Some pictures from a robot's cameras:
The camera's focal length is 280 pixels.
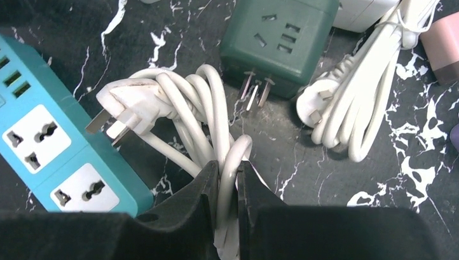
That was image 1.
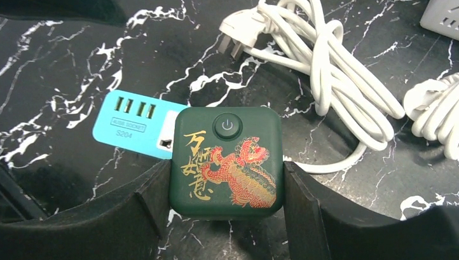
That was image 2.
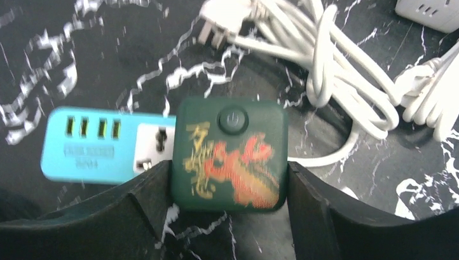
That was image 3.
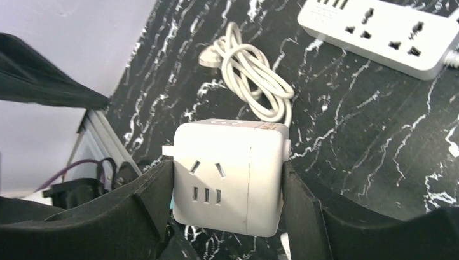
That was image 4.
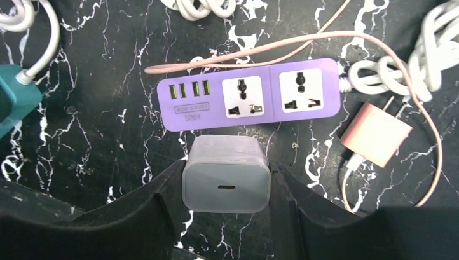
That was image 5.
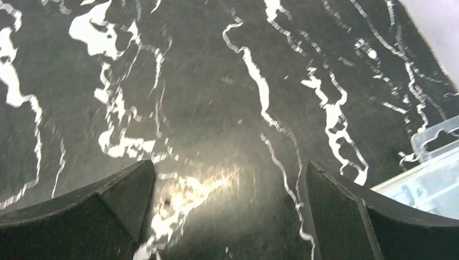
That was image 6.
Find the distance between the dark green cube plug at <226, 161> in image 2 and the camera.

0.135 meters

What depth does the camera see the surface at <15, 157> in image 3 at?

0.220 meters

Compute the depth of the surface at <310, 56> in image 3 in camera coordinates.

0.211 meters

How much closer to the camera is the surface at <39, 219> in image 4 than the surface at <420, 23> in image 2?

0.052 meters

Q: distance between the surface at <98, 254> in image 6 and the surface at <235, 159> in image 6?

0.089 meters

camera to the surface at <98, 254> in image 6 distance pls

0.096 meters

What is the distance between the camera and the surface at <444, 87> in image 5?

0.232 meters

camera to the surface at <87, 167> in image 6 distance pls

0.156 meters

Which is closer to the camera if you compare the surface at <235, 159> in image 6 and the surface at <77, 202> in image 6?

the surface at <77, 202> in image 6

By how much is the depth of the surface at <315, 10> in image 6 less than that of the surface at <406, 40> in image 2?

0.040 meters

